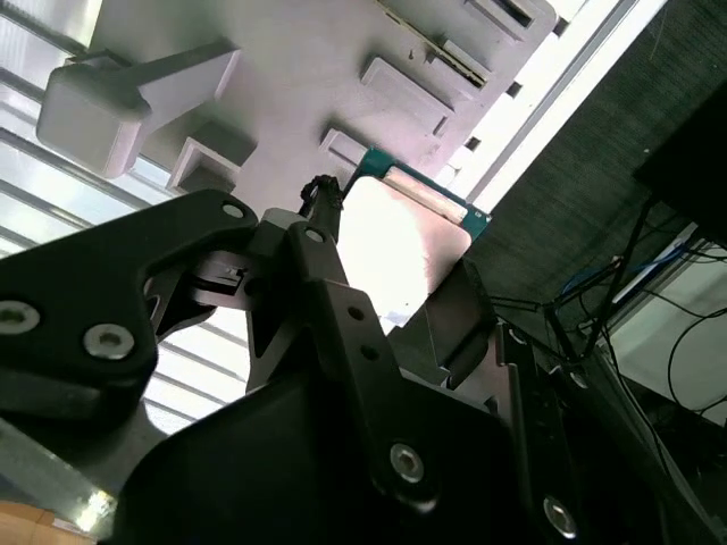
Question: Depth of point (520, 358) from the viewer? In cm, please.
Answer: 11 cm.

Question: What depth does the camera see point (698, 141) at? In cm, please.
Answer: 103 cm.

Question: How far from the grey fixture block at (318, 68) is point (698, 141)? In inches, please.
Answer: 44 in.

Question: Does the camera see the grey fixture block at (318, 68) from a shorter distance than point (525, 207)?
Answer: Yes.

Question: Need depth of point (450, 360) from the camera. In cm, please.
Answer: 14 cm.

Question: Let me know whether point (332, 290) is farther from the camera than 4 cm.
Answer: Yes.

